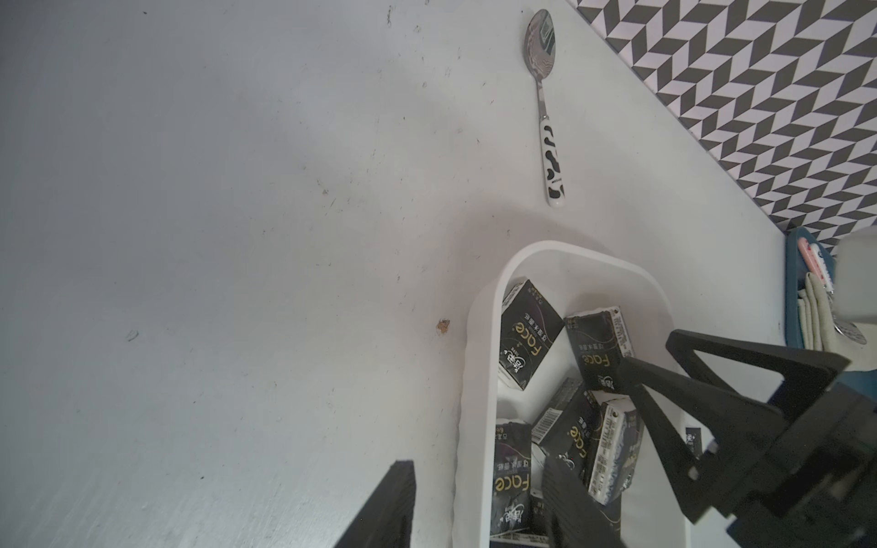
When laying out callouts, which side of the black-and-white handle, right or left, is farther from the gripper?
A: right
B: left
A
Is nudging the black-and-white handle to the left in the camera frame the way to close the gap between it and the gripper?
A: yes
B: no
A
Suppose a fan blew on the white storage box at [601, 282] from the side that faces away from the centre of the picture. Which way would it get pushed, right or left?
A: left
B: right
A
